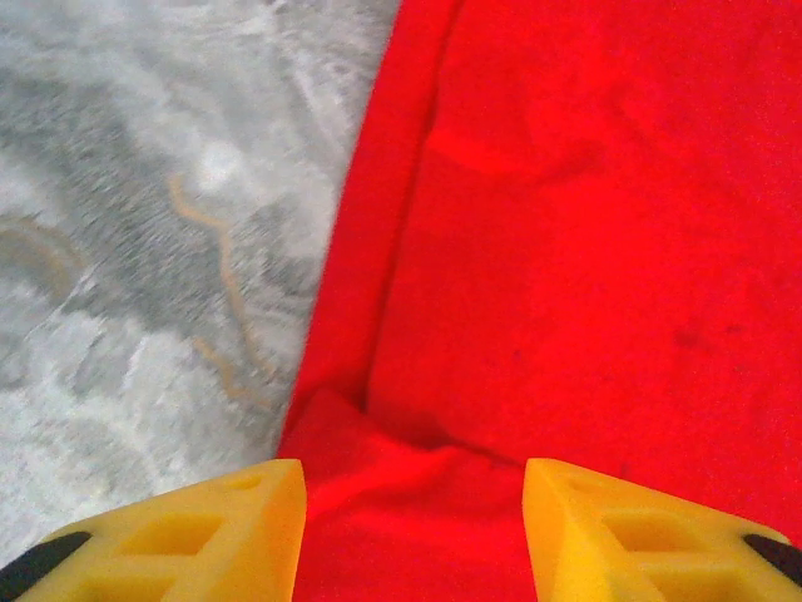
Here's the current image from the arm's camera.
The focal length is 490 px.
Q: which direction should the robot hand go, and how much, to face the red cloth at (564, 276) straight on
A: To center the red cloth on the tool axis, the gripper moves 50 mm right and 9 mm up.
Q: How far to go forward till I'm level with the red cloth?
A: For the fingertips to be even with the red cloth, the arm must advance 81 mm.
